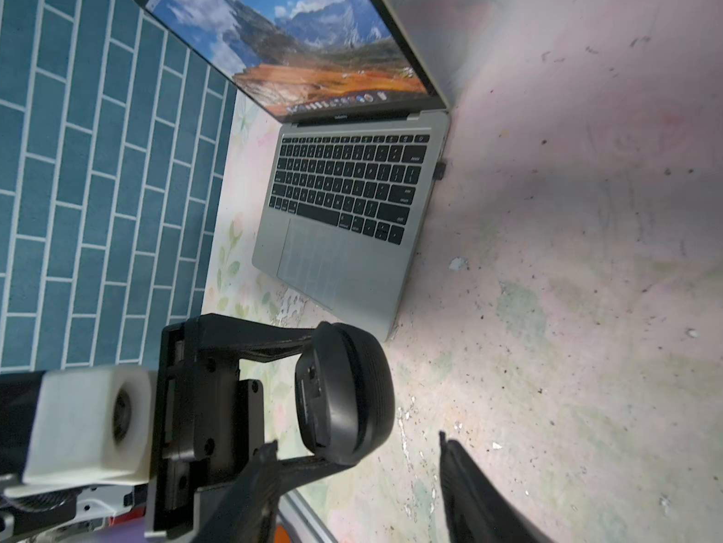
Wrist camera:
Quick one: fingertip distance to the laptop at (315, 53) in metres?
The gap is 0.30 m.

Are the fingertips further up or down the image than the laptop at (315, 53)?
The fingertips are further down in the image.

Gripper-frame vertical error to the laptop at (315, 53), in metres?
You'd move 0.13 m up.

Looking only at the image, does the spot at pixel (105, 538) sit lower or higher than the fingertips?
In the image, the spot at pixel (105, 538) appears lower than the fingertips.

